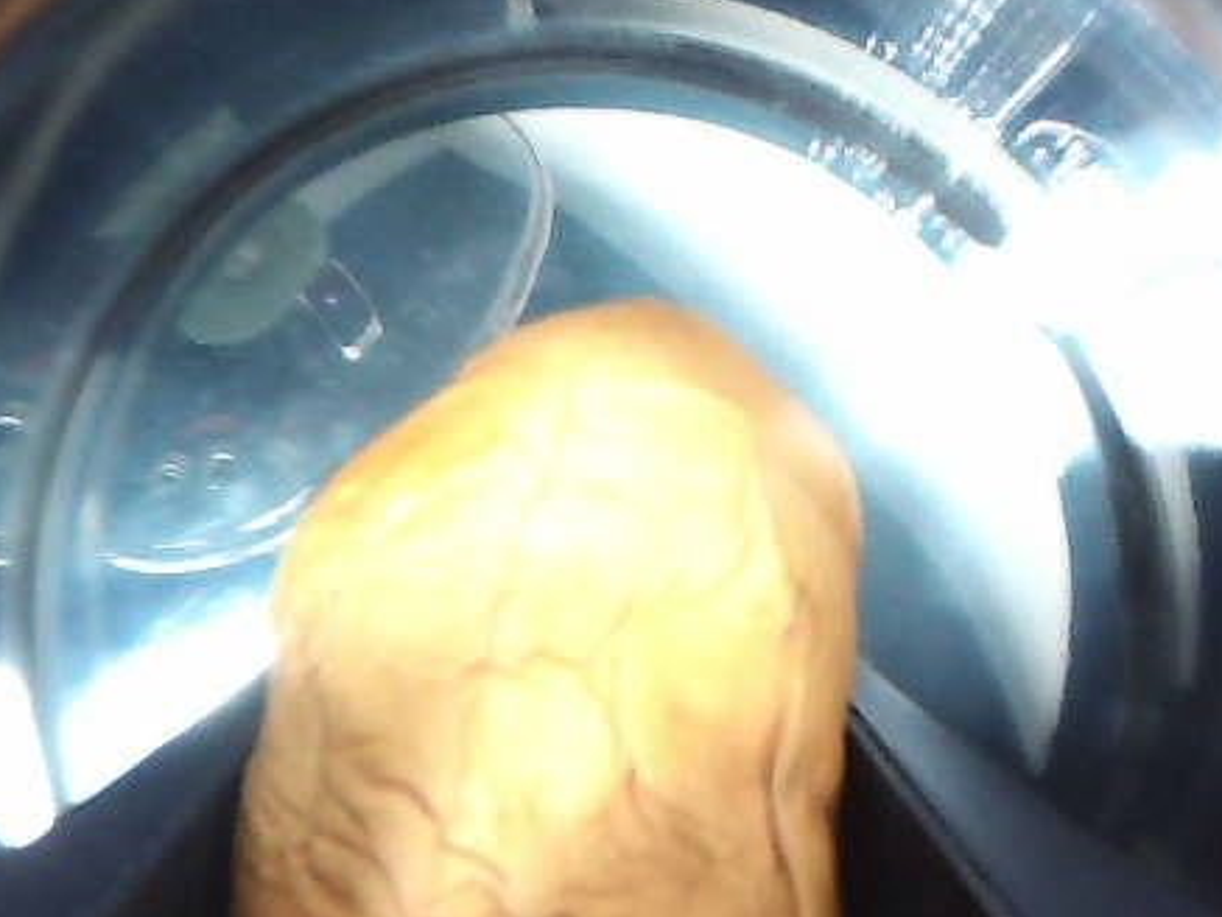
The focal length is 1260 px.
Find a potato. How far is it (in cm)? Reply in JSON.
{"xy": [549, 697], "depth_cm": 8.6}
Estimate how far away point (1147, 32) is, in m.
0.127
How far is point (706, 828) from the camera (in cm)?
8.4
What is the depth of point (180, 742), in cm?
10.3
